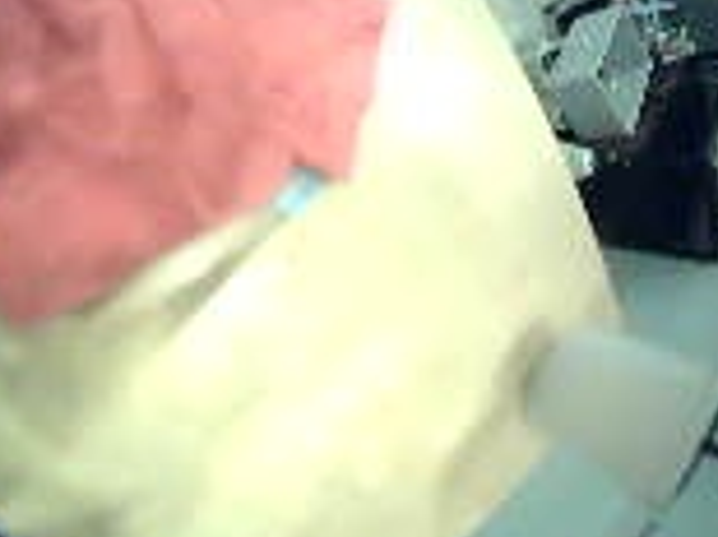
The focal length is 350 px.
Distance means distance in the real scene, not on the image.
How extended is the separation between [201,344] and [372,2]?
298mm

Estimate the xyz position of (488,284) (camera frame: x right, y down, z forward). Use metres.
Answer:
(0.130, 0.019, 0.339)

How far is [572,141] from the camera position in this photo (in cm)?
113.2

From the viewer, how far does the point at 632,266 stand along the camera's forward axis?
3.400ft

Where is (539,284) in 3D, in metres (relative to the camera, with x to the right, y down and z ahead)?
(0.206, 0.023, 0.370)

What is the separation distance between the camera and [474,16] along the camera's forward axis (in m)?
0.266

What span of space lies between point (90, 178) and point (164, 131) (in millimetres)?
51

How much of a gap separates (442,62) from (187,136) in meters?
0.221

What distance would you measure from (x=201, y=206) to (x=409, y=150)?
169 millimetres

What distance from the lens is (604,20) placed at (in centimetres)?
85.3

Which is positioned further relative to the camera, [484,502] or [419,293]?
[484,502]

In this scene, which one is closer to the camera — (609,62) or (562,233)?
(562,233)

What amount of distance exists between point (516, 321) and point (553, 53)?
1.257 m

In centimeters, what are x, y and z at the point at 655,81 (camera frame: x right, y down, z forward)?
(120.2, -71.3, 97.0)

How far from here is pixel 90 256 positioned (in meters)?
0.175

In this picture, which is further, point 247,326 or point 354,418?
point 354,418

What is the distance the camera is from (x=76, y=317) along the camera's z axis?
21.1 centimetres

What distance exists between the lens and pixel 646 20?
3.048 ft

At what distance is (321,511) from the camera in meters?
0.327

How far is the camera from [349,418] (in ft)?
1.023

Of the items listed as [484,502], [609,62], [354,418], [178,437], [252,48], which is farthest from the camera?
[609,62]

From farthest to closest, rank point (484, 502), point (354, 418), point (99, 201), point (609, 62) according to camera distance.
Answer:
point (609, 62) > point (484, 502) > point (354, 418) > point (99, 201)

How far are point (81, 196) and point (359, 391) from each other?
0.848 feet
